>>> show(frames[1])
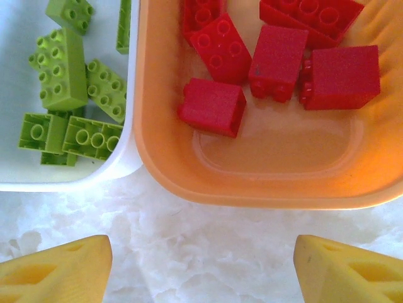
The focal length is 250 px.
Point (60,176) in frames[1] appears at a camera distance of 0.238m.
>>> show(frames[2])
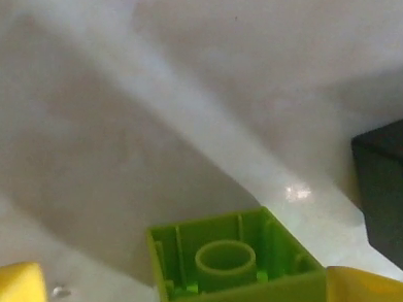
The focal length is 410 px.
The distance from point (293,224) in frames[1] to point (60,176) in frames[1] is 0.214m.
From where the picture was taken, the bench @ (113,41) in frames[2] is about 0.087m away.
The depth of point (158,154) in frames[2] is 0.096m.
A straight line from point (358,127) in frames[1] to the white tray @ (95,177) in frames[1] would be 0.184m long.
